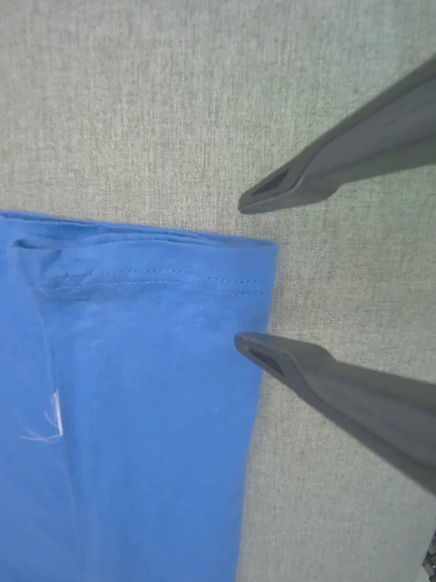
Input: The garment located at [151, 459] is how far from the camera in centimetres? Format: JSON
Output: {"result_cm": 14.3}
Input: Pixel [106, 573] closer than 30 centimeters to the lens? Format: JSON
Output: {"result": true}
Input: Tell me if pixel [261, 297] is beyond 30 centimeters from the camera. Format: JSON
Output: {"result": false}
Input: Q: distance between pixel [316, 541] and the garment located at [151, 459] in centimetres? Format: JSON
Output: {"result_cm": 9.6}
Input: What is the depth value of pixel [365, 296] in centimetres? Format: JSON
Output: {"result_cm": 11.5}
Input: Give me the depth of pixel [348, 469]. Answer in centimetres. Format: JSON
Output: {"result_cm": 13.9}
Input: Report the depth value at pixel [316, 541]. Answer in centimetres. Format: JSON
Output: {"result_cm": 15.1}
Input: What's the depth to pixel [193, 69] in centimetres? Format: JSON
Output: {"result_cm": 10.0}
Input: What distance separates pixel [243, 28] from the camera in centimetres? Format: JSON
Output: {"result_cm": 9.5}
